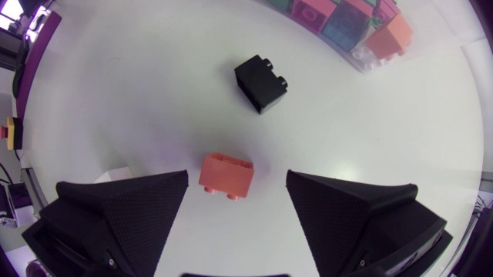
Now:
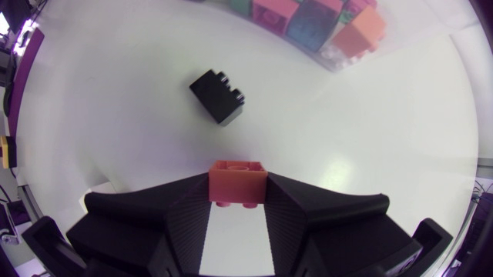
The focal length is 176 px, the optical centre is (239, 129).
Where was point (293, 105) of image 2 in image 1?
[326, 99]
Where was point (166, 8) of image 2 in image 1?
out of view
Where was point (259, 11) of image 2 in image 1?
[298, 7]
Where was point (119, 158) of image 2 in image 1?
[142, 142]
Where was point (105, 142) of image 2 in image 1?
[127, 125]
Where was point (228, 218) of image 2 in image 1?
[255, 210]
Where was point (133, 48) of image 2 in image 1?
[165, 31]
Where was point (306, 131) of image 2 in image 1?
[337, 126]
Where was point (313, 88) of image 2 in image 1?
[343, 85]
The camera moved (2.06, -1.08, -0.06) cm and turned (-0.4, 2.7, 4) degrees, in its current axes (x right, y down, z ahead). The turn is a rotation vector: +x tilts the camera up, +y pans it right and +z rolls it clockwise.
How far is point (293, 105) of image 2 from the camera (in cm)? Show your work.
Same point in image 1: (326, 99)
Lens distortion: too large to triangulate
Estimated depth ≈ 13.5 cm
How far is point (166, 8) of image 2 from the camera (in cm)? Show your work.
Same point in image 1: out of view, so can't triangulate
Estimated depth ≈ 14.4 cm
